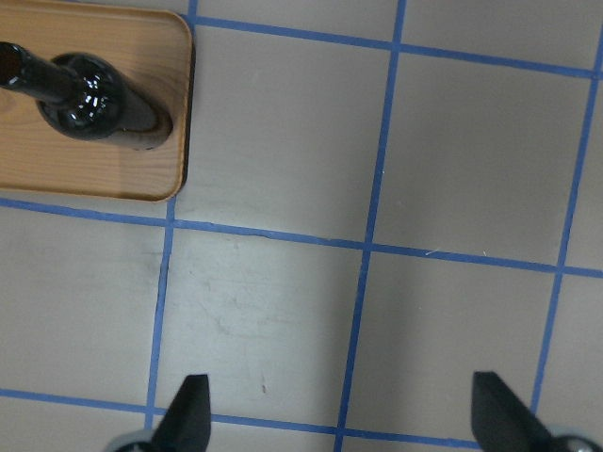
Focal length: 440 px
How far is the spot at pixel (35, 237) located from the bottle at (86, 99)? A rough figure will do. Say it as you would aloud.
Eleven inches.
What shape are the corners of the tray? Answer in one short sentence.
The tray's visible corners are rounded.
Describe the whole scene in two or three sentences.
A pale surface is marked with a grid of blue lines. In the top left, a dark, shiny bottle stands on a brown tray that is partly out of view. Two black gripper fingers show at the bottom edge, and most of the surface is empty.
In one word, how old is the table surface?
Unknown
